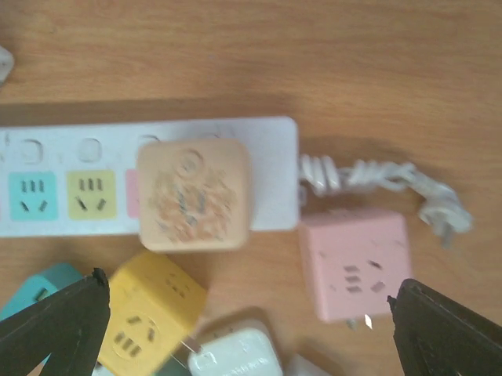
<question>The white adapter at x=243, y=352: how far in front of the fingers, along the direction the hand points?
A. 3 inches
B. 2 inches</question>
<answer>A.</answer>
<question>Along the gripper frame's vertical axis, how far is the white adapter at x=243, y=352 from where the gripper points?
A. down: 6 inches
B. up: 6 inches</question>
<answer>A.</answer>
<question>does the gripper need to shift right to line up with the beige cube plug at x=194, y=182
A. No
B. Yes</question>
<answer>A.</answer>
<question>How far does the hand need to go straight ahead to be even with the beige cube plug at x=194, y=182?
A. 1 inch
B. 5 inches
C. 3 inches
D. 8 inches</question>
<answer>C.</answer>
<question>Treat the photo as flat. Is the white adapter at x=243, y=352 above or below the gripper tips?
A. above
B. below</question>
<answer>B.</answer>
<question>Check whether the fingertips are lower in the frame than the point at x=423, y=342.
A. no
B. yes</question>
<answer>A.</answer>
